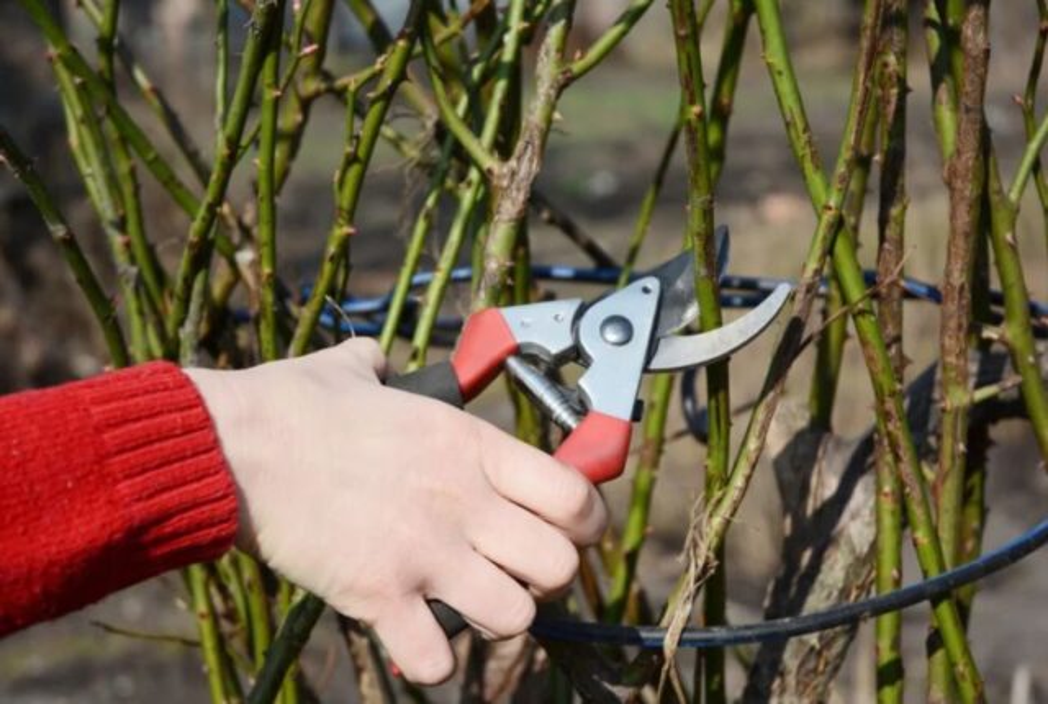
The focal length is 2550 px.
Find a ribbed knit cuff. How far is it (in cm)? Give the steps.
Location: (162, 465)
Edges: (128, 369), (197, 560)
Size in the image = √((197 - 128)² + (560 - 369)²) = 203 px
Real size ≈ 5.9 cm
Distance from the camera = focal length · real size / size in the image = 2550 · 5.9 / 203 = 74.1 cm
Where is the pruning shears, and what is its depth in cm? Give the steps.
Location: (603, 356)
Edges: (390, 385), (786, 284)
Size in the image = √((786 - 390)² + (385 - 284)²) = 409 px
Real size ≈ 13.1 cm
Distance from the camera = focal length · real size / size in the image = 2550 · 13.1 / 409 = 81.7 cm
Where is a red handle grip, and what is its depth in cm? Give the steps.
Location: (482, 351)
Edges: (464, 400), (496, 308)
Size in the image = √((496 - 464)² + (400 - 308)²) = 97 px
Real size ≈ 3.1 cm
Distance from the camera = focal length · real size / size in the image = 2550 · 3.1 / 97 = 81.5 cm
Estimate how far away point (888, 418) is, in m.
0.862
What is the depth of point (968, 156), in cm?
85.4
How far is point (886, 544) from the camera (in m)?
0.880
